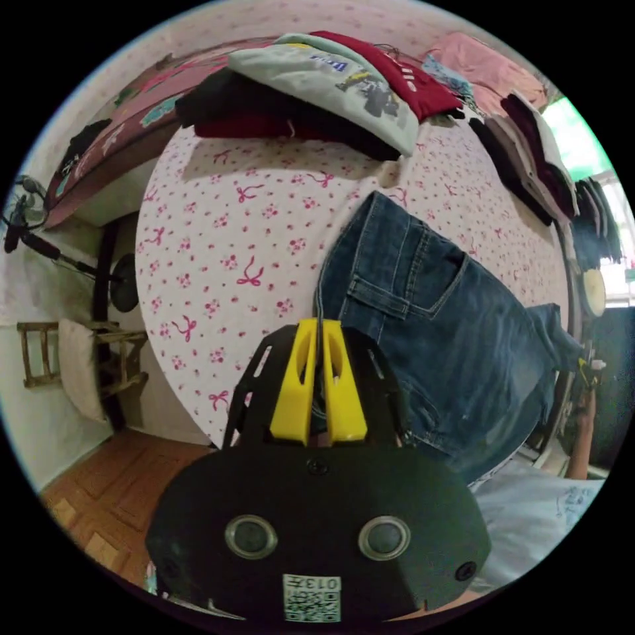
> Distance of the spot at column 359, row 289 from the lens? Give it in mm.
The depth is 174 mm.
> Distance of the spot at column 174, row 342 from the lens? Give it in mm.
The depth is 166 mm.
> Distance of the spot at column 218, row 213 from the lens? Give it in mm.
The depth is 171 mm.
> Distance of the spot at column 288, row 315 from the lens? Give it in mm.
The depth is 181 mm.
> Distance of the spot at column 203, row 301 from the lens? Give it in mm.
The depth is 170 mm.
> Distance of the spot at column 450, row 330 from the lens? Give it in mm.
The depth is 193 mm.
